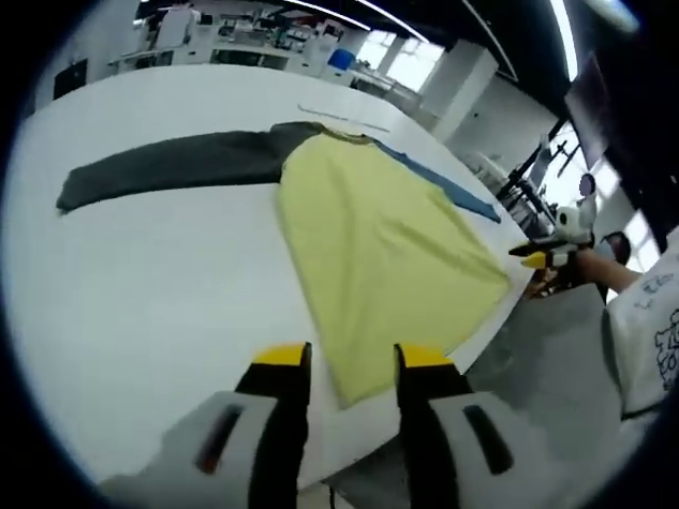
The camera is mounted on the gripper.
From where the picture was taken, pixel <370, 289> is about 8.3 inches away.
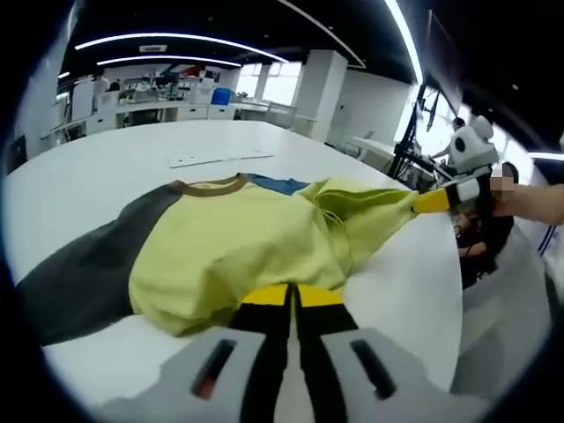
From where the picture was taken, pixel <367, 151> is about 95.8 inches away.
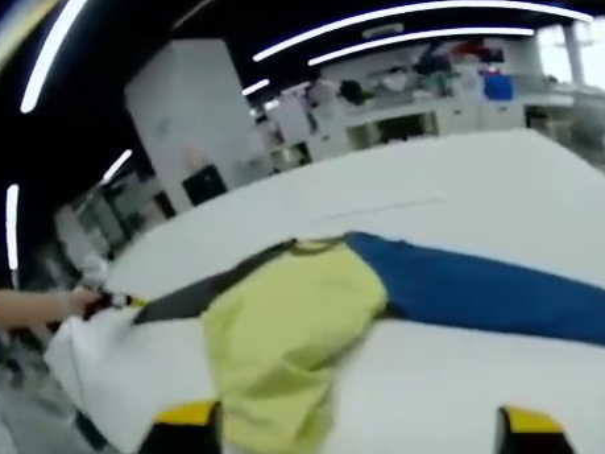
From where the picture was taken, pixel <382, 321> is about 11.5 inches away.
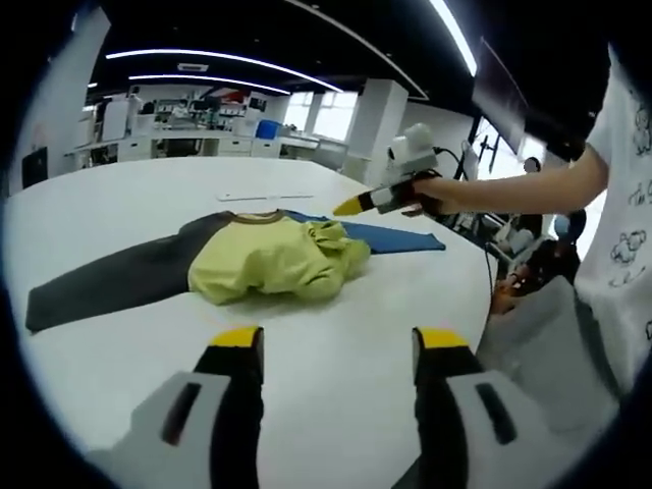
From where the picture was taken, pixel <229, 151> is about 80.2 inches away.
